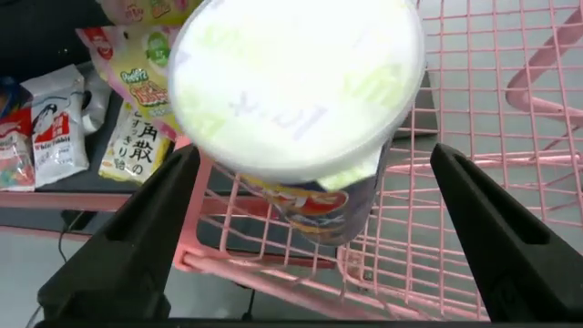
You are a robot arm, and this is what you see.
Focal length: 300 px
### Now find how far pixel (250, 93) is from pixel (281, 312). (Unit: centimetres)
88.9 centimetres

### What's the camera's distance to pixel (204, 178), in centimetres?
20.4 centimetres

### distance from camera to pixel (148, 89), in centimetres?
35.3 centimetres

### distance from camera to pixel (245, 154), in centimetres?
7.1 centimetres

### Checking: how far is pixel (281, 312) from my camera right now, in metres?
0.851 metres

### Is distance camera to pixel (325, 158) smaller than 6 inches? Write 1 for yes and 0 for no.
1

